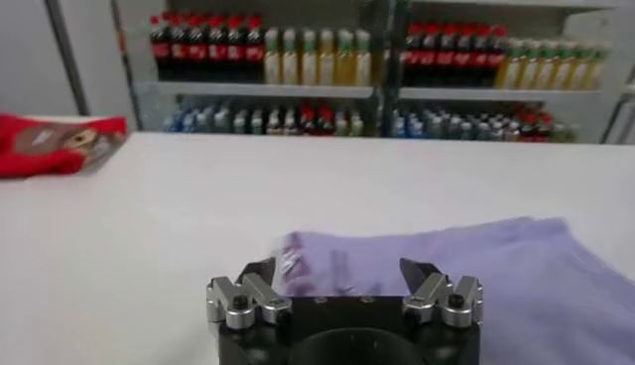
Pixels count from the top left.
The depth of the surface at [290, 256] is 31.9cm.
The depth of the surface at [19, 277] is 28.9cm.
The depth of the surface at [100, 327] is 24.9cm.
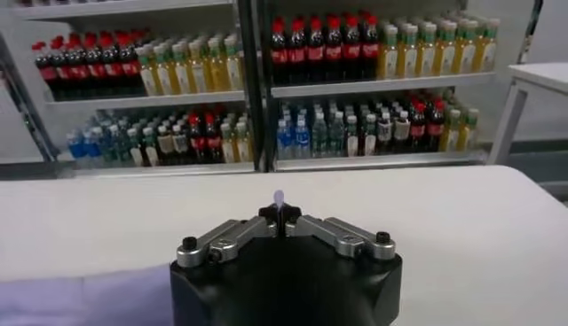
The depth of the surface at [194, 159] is 135.7cm.
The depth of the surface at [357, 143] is 127.8cm.
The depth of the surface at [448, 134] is 123.8cm.
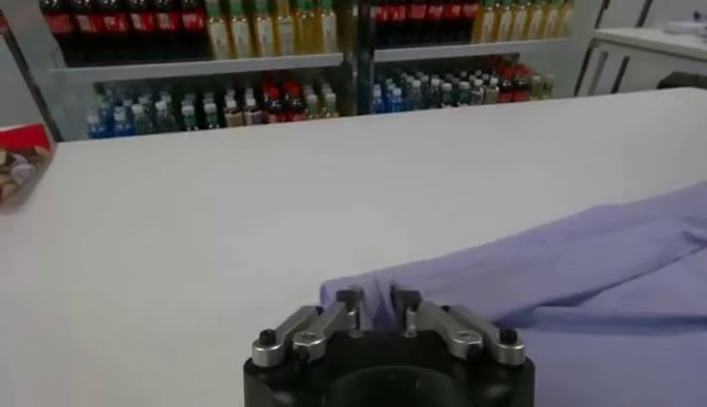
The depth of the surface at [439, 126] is 55.9cm.
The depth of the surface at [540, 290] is 27.4cm.
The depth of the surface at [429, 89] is 146.7cm.
